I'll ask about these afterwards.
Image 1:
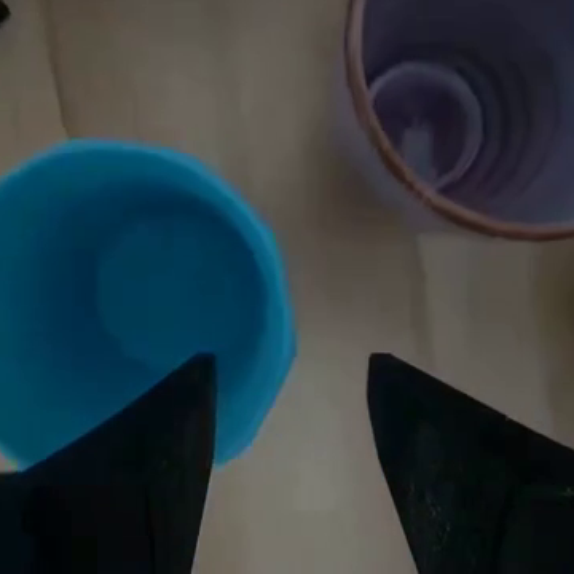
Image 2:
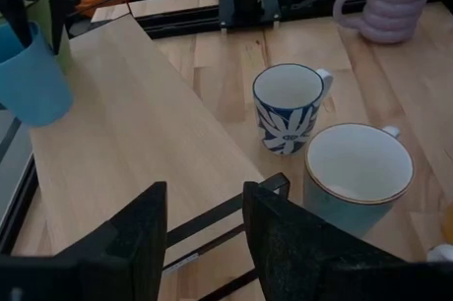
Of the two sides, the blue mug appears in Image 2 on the left.
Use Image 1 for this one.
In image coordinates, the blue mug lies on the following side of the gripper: left.
